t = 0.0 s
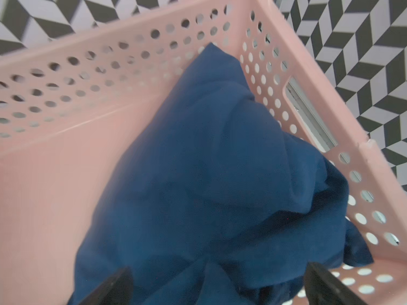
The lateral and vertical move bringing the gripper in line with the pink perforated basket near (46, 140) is 18.2 centimetres left and 1.9 centimetres up.
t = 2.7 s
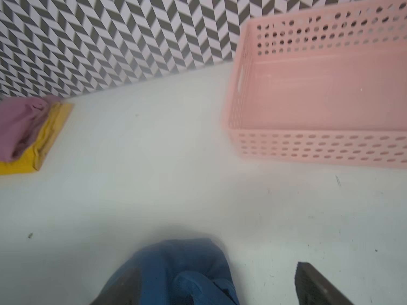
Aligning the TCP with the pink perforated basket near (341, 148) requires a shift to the right.
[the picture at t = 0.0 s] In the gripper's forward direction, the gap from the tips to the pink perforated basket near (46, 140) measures 13.8 centimetres.
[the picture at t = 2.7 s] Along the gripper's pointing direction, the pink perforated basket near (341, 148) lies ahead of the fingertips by 16.1 centimetres.
